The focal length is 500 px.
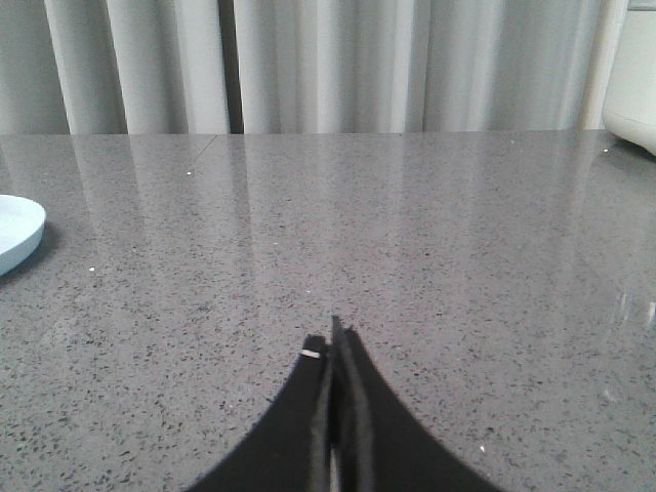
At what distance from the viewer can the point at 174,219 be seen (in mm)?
446

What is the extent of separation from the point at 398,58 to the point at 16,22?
1.692ft

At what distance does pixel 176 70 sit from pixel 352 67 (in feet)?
0.810

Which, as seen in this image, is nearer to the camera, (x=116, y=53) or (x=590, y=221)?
(x=590, y=221)

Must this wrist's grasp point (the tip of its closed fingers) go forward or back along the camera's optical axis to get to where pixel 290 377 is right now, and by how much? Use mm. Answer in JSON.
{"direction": "back", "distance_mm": 24}

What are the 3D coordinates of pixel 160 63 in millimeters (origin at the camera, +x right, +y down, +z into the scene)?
(-231, -241, 715)

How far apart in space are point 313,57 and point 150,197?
32.6cm

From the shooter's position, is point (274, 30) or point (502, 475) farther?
point (274, 30)

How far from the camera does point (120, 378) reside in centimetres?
25.5

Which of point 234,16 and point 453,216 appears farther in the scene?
point 234,16

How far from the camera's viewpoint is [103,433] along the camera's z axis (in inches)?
8.76

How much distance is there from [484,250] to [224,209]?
231mm

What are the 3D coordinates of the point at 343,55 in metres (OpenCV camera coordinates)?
(0.026, -0.245, 0.696)

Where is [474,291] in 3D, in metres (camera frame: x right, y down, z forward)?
(0.097, 0.037, 0.330)

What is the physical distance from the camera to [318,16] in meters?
0.667

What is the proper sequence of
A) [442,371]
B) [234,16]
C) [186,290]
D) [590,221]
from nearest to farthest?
[442,371]
[186,290]
[590,221]
[234,16]

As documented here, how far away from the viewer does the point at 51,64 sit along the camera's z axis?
70.4 cm

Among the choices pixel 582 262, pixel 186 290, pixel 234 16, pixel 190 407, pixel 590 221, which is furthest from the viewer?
pixel 234 16

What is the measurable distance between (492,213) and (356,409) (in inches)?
15.85

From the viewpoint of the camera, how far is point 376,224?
0.430m

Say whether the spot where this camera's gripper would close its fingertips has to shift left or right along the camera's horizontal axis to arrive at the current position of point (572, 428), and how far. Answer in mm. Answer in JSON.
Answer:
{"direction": "right", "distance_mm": 105}

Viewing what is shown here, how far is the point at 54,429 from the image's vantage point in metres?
0.225

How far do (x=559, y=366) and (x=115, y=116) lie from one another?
700mm

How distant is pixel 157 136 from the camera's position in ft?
2.385

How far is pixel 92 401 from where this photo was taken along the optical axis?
24.1 cm

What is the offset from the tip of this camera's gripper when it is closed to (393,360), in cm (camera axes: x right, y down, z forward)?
(3.3, 3.4, 14.9)

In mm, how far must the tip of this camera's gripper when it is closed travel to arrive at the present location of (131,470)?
135
